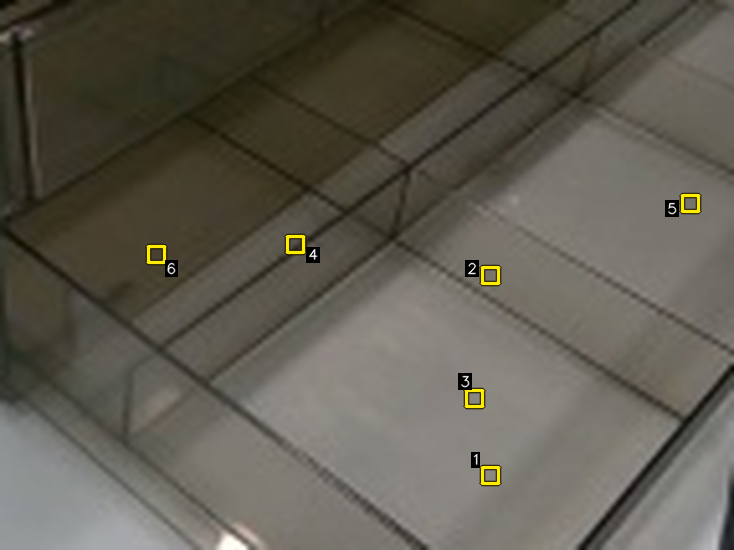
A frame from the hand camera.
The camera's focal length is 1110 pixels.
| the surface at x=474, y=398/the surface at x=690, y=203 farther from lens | the surface at x=690, y=203 |
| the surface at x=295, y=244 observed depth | 22.0 cm |
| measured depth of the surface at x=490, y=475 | 18.7 cm |
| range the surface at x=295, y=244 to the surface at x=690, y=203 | 8.6 cm |
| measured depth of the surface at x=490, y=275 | 22.3 cm |
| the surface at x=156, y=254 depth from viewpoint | 21.0 cm |
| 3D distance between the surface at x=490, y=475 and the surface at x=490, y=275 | 4.9 cm |
